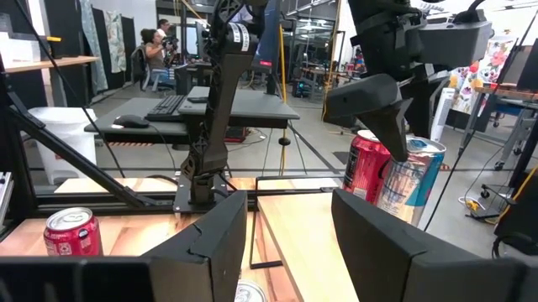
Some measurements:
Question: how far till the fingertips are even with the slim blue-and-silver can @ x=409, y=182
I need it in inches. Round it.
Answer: Something like 7 in.

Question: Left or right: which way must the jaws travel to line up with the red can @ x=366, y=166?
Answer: Looks like right.

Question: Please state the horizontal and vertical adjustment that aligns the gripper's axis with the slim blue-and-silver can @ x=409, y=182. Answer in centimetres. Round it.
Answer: Shift 15 cm to the right and 9 cm down.

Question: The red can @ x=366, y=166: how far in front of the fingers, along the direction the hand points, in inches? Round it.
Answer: 10 in.

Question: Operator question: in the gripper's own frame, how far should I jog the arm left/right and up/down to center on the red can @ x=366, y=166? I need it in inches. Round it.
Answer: To center the red can @ x=366, y=166 on the tool axis, the gripper moves 5 in to the right and 4 in down.

